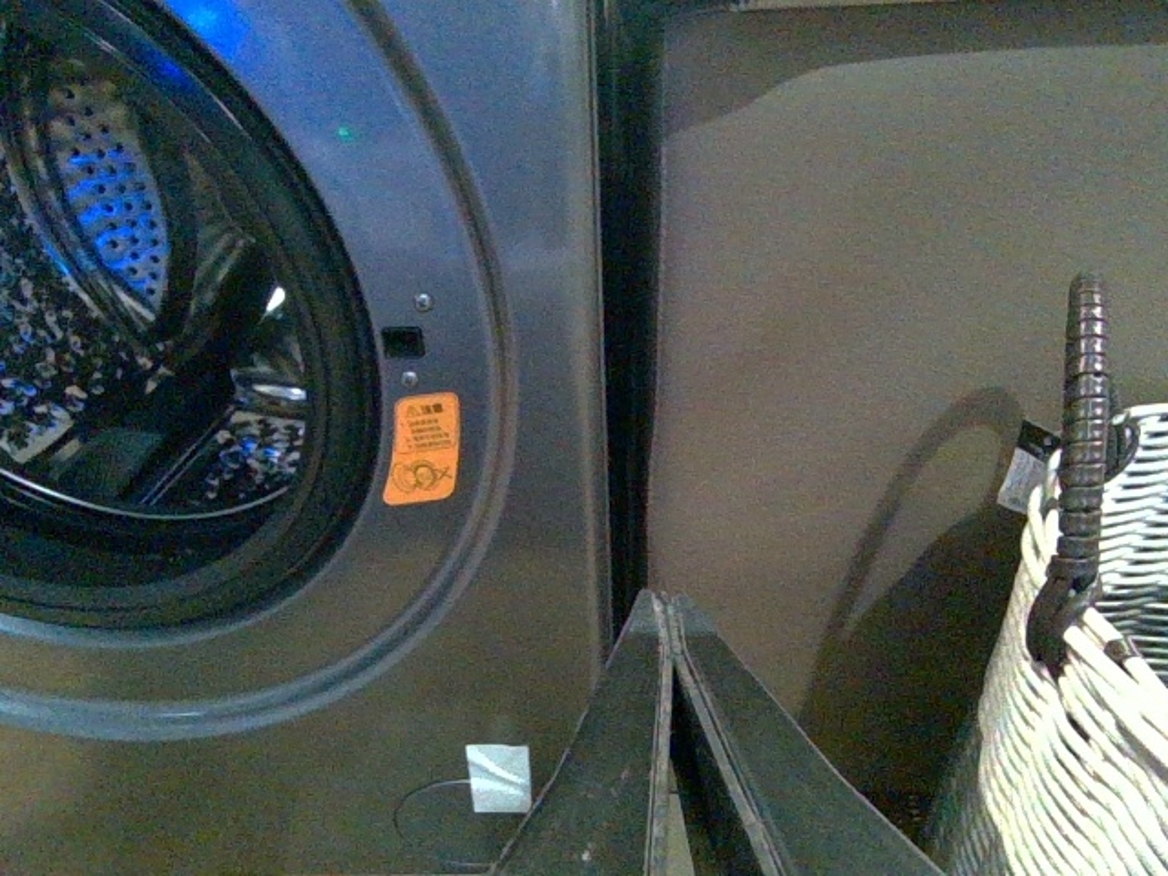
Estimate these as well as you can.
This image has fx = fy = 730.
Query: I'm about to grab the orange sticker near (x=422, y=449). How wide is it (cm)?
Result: 3
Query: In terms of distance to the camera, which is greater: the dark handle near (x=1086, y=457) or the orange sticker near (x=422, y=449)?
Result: orange sticker
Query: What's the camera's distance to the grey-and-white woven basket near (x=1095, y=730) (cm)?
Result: 21
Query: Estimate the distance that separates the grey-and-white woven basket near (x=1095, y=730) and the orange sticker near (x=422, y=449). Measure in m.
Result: 0.28
